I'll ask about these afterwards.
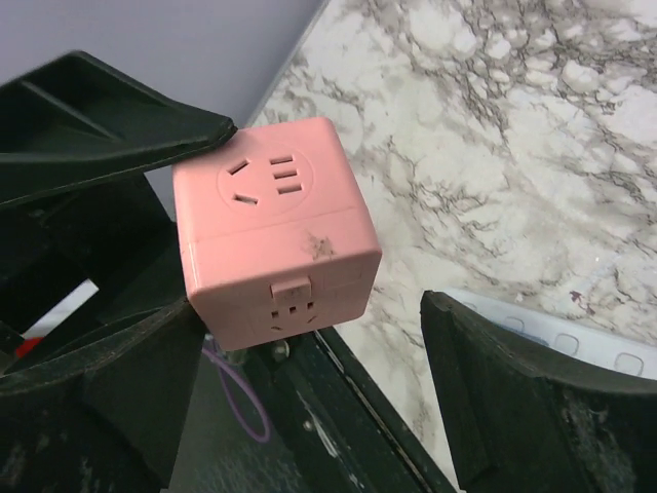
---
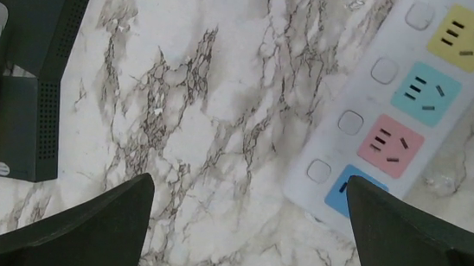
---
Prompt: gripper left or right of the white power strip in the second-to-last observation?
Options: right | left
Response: left

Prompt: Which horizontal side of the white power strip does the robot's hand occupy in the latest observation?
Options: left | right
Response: left

